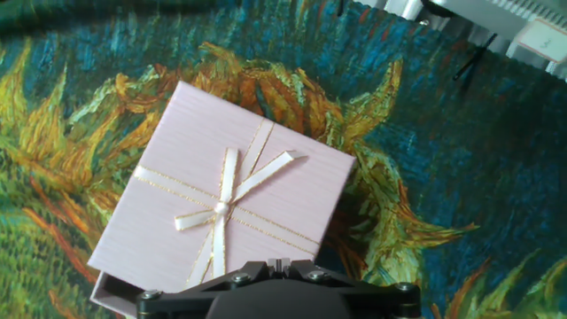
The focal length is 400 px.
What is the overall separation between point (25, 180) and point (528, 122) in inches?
18.01

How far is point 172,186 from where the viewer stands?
29.2 centimetres

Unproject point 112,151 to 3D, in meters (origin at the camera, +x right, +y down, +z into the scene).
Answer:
(-0.157, -0.004, 0.366)

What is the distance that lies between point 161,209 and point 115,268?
51 millimetres

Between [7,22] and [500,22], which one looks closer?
[500,22]

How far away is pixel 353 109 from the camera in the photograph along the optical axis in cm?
36.4

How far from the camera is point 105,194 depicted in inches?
14.80

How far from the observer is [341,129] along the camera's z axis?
0.367 metres

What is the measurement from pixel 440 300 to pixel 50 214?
14.90 inches

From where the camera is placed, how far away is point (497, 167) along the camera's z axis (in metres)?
0.365

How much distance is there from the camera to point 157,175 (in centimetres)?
29.2

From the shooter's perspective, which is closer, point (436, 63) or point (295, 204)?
point (295, 204)

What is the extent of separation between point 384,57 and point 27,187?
0.346m

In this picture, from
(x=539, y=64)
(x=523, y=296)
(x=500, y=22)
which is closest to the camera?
(x=500, y=22)

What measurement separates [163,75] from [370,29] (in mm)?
190

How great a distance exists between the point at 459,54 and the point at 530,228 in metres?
0.173

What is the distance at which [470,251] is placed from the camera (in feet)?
1.228

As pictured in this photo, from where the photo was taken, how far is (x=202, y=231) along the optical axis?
0.289 m

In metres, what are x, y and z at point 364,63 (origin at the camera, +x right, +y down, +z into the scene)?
(0.071, -0.083, 0.359)

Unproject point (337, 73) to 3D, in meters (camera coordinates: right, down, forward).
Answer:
(0.047, -0.073, 0.361)

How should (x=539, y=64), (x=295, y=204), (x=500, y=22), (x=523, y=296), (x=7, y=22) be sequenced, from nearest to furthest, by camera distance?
1. (x=500, y=22)
2. (x=295, y=204)
3. (x=7, y=22)
4. (x=539, y=64)
5. (x=523, y=296)

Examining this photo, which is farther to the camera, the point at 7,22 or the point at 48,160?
the point at 48,160

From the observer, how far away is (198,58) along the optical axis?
1.185 feet
